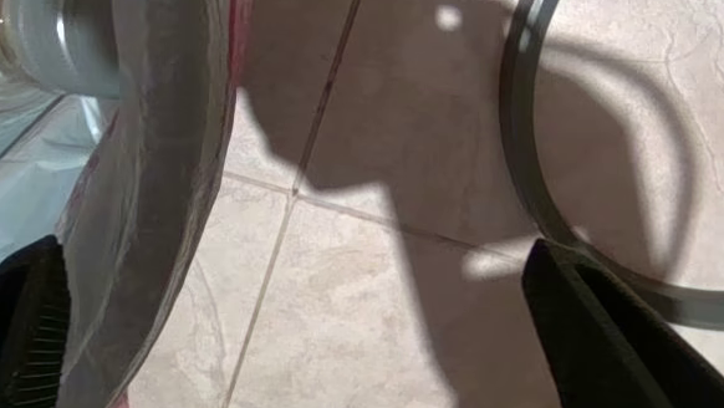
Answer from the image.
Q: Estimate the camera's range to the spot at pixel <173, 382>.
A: 473 mm
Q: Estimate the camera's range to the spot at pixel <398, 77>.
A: 411 mm
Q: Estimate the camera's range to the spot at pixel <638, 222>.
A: 444 mm
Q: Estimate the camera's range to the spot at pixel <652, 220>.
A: 444 mm
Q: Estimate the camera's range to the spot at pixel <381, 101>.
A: 416 mm
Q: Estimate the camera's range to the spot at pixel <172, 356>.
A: 468 mm
